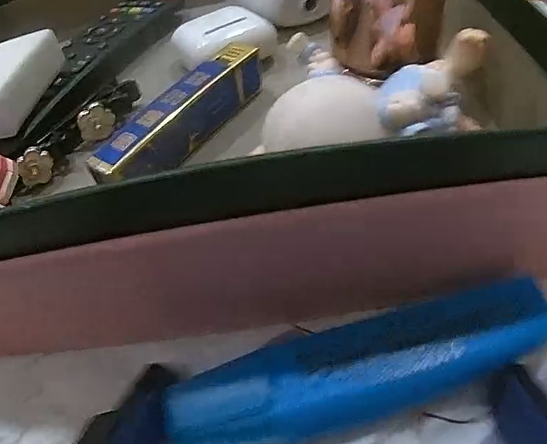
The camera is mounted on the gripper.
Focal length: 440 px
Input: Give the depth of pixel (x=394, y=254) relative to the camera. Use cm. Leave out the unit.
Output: 9.8
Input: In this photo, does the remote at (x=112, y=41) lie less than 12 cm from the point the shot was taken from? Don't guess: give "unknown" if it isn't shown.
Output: no
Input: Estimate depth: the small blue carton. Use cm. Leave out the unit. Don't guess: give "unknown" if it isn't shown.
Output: 15.2
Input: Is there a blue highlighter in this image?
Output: yes
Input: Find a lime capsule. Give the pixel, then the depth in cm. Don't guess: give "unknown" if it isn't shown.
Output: unknown
